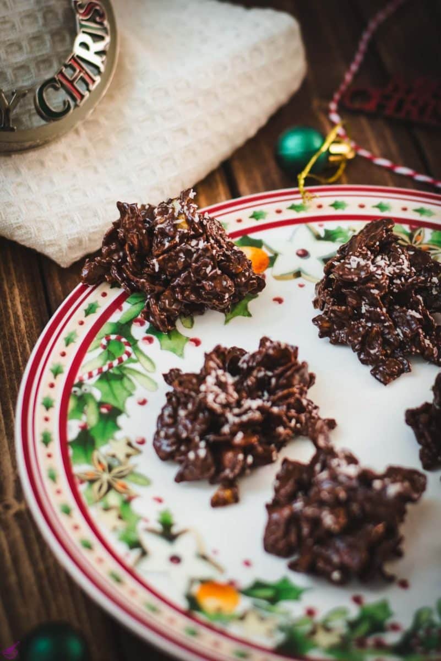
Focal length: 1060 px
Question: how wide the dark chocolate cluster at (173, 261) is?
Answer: 2.7 inches

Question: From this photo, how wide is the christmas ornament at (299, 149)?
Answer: 0.9 inches

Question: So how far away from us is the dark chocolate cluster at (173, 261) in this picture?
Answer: 16.8 inches

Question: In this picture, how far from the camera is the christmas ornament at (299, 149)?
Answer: 19.3 inches

